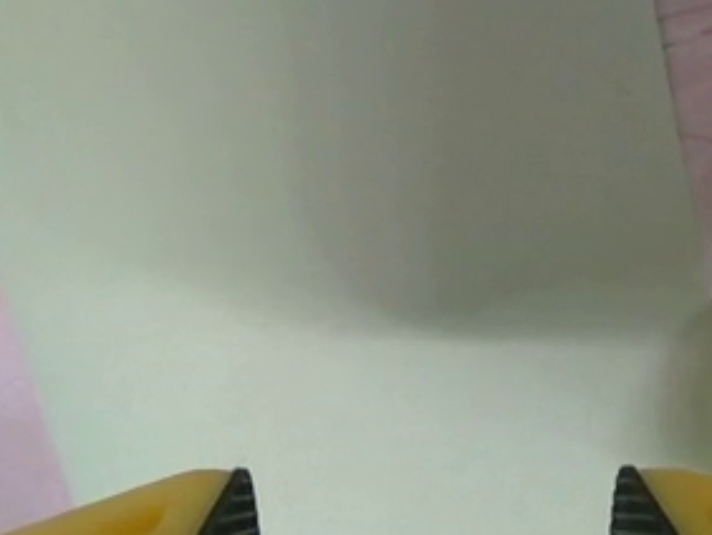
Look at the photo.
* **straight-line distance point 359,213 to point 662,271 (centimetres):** 3.3
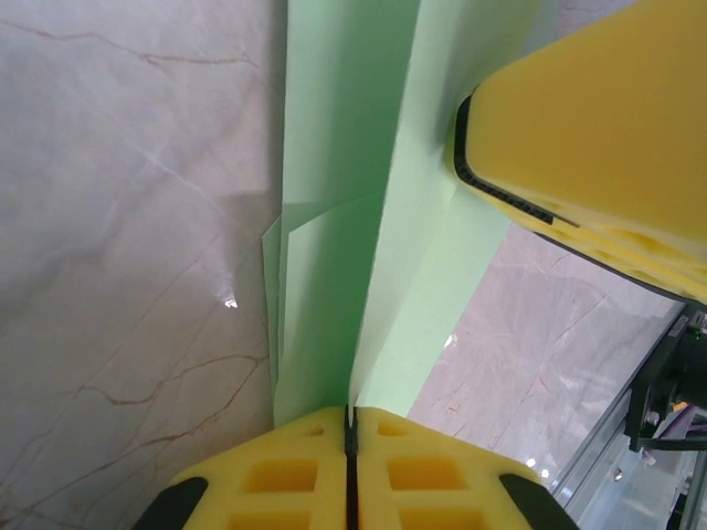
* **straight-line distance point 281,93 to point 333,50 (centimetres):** 1.2
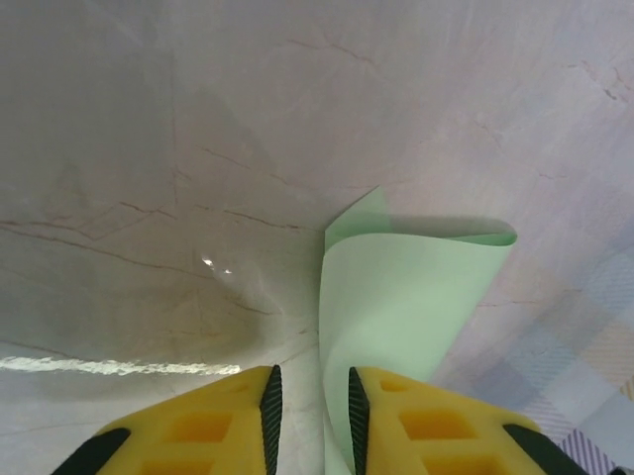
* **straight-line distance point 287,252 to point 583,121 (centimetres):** 9.6
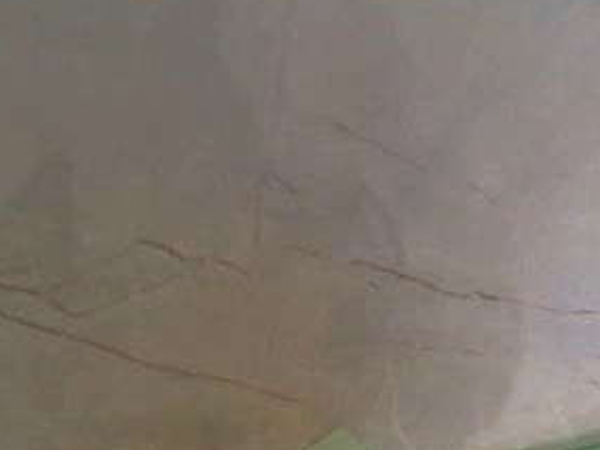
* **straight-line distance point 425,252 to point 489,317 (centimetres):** 1.3
